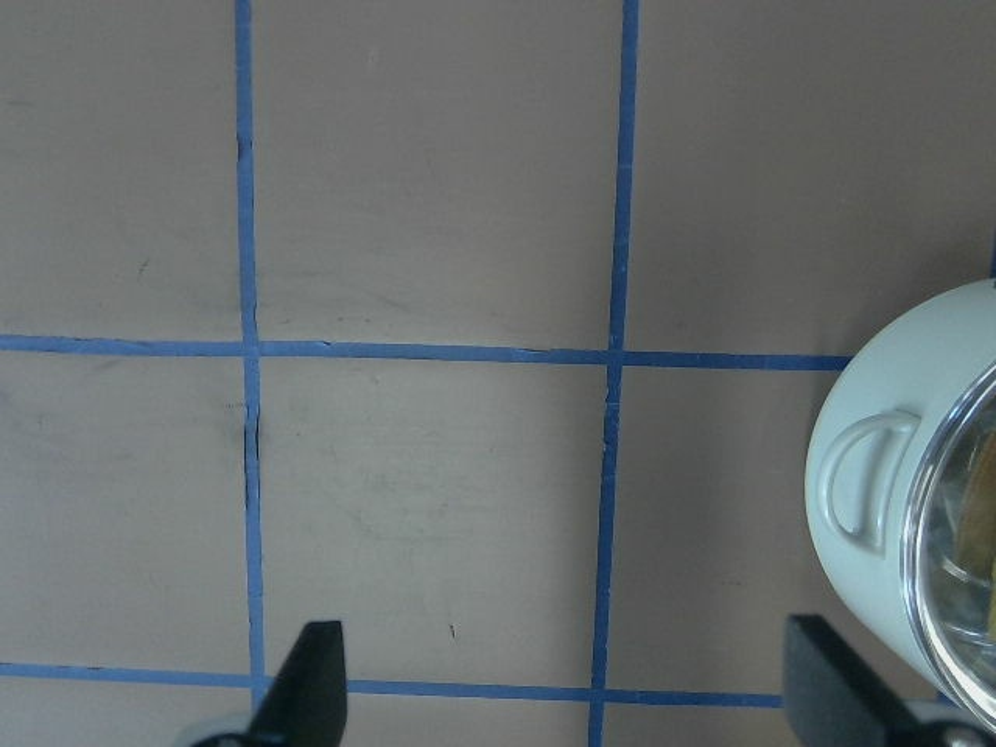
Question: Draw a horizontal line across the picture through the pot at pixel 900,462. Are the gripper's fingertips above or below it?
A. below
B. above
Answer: A. below

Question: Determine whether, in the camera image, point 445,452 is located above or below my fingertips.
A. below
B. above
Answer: B. above

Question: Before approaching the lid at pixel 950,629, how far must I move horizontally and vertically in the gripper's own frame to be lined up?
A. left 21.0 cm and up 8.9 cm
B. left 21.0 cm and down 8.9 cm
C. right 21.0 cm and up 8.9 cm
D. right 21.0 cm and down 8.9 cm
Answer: D. right 21.0 cm and down 8.9 cm

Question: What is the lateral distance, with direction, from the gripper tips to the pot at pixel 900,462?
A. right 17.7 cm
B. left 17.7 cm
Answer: A. right 17.7 cm

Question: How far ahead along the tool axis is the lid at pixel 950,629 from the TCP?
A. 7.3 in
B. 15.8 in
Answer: A. 7.3 in

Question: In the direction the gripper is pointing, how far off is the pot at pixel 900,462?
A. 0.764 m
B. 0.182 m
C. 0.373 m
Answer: B. 0.182 m

